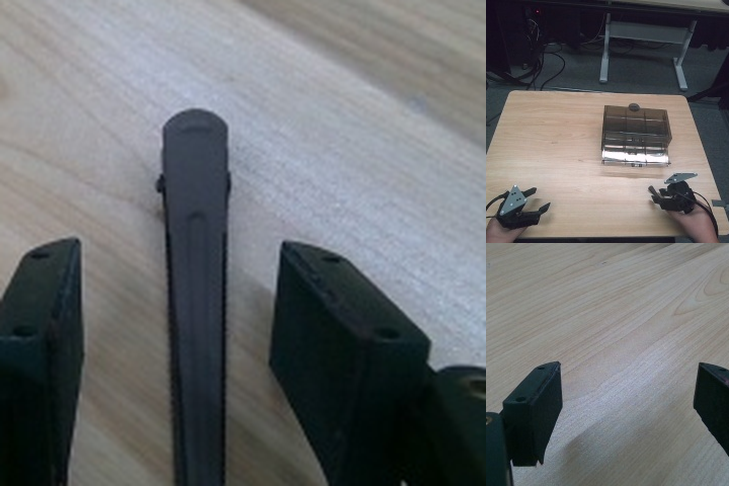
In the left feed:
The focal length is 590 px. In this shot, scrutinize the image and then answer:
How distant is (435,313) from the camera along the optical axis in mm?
117

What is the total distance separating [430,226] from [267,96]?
4.2 cm

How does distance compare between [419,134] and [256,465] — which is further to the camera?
[419,134]

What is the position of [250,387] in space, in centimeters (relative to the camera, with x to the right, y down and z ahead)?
(0.1, 2.6, 11.0)

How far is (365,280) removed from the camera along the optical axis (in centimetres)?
8.7

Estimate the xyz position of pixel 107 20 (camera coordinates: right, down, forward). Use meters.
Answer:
(-0.031, -0.050, 0.132)

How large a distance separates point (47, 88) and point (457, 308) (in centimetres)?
9.4

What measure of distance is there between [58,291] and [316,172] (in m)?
0.064

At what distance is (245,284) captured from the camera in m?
0.116

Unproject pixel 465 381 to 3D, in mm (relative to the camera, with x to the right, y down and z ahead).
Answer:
(25, 16, 74)

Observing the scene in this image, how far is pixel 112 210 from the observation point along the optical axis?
0.118m

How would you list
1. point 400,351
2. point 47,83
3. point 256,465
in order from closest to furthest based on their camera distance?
1. point 400,351
2. point 256,465
3. point 47,83

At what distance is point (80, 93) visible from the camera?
12.6 centimetres

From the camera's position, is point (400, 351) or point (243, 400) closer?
point (400, 351)

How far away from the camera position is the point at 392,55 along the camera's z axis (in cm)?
13.4

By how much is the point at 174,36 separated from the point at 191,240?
0.051 metres

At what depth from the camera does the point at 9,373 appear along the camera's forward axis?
0.067 metres

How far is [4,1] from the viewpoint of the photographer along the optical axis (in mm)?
132

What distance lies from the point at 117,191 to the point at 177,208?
17mm

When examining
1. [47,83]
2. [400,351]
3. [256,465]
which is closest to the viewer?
[400,351]

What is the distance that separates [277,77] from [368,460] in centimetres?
8.3

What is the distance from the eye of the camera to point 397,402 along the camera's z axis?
0.075 meters

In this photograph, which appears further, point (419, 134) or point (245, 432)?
point (419, 134)
